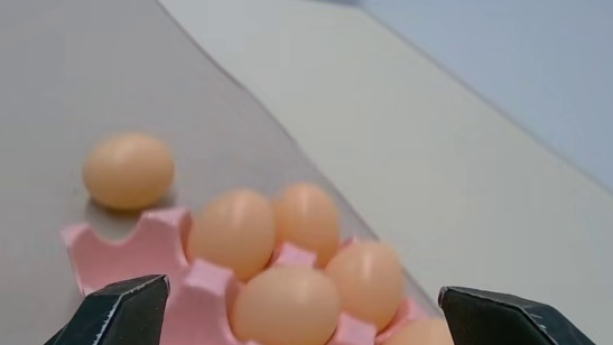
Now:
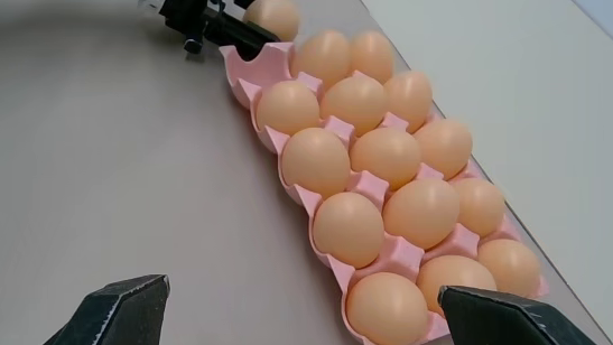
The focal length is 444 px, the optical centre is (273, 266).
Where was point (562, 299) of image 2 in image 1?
out of view
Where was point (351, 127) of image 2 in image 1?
out of view
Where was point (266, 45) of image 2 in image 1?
[143, 216]
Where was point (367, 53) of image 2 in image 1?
[300, 215]
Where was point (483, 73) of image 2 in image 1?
[444, 209]
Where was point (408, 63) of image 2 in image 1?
[354, 208]
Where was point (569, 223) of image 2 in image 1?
out of view
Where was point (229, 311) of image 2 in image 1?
out of view
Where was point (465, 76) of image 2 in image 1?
[426, 217]
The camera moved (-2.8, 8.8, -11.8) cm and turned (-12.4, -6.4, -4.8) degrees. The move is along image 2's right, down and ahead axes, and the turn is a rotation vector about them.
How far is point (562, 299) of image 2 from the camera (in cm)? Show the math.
In image 1: out of view, so can't triangulate
Estimated depth ≈ 31.0 cm
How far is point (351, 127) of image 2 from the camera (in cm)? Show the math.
In image 1: out of view, so can't triangulate
Estimated depth ≈ 27.9 cm
